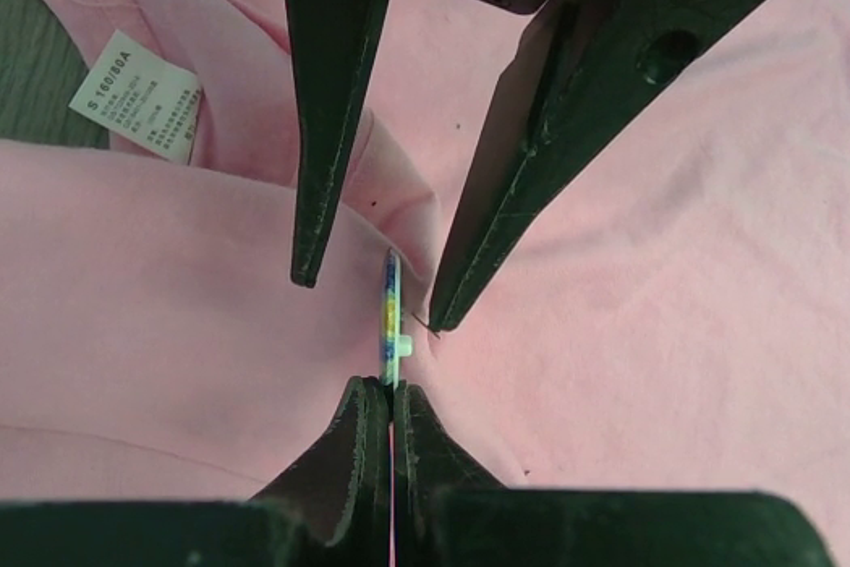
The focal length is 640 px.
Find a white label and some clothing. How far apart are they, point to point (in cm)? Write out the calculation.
White label: at (140, 96), depth ≈ 21.8 cm
Clothing: at (698, 326), depth ≈ 29.3 cm
Gap in the image plane ≈ 24.1 cm
Depth gap = 29.3 - 21.8 = 7.5 cm
Distance = √(gap in the image plane² + depth gap²) = √(24.1² + 7.5²) = 25.2 cm
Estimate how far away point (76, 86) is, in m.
0.212
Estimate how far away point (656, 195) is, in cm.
29.3
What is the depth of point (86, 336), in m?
0.197
